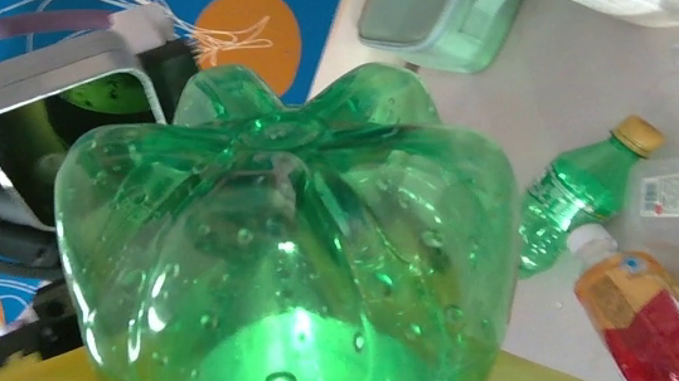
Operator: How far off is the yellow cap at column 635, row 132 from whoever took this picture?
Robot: Somewhere near 35.9 centimetres.
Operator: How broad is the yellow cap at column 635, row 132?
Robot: It's about 2.8 centimetres across.
